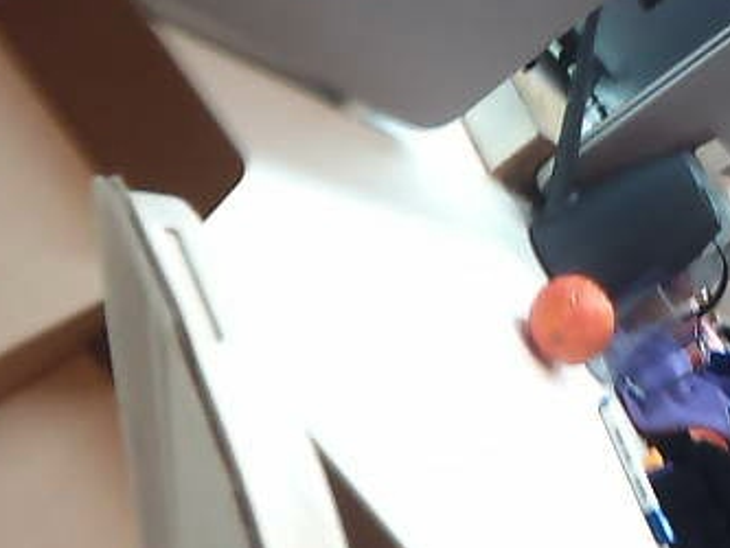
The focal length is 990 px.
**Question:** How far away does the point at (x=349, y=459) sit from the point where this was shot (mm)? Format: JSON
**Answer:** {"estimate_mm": 568}

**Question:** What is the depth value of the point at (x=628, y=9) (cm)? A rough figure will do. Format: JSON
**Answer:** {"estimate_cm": 153}

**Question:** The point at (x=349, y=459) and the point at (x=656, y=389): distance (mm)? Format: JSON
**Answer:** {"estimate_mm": 521}

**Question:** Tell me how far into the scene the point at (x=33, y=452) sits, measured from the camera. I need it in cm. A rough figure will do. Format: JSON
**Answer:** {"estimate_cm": 39}

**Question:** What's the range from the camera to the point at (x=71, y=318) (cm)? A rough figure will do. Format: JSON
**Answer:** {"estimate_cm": 38}

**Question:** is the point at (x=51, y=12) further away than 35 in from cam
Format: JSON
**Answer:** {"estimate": false}

